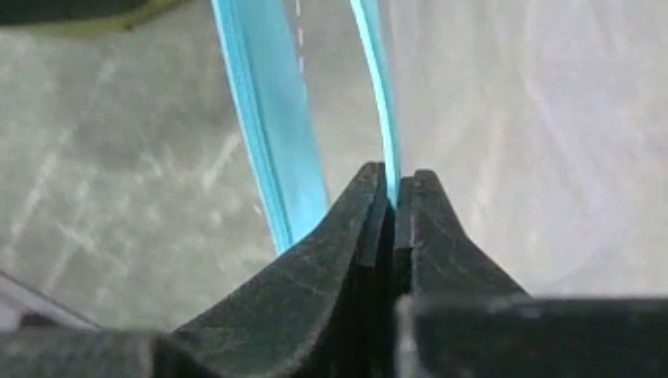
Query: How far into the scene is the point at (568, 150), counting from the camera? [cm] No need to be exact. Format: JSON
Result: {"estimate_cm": 37}
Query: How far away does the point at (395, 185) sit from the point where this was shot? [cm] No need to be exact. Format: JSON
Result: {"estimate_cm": 14}
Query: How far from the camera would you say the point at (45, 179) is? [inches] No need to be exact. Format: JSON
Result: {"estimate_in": 26}
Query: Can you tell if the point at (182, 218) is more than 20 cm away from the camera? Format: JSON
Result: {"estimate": true}
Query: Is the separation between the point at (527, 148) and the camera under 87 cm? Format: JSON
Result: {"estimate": true}
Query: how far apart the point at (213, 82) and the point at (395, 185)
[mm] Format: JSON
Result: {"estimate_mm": 445}
